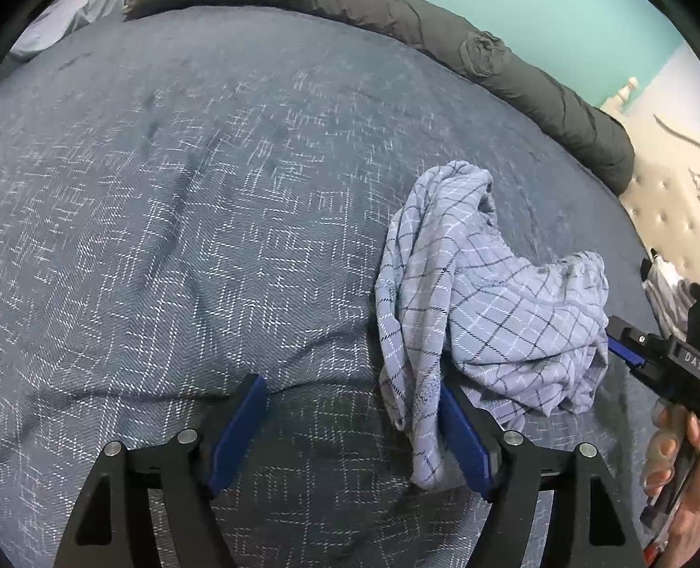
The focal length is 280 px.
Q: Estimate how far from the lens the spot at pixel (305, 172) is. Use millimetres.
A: 158 mm
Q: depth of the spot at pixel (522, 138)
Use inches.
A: 17.8 in
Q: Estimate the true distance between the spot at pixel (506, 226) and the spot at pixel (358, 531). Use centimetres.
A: 24.4 cm
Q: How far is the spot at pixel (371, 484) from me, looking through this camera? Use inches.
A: 3.7 in
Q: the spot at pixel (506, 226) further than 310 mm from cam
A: nope
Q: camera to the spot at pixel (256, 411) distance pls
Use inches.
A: 3.5 in
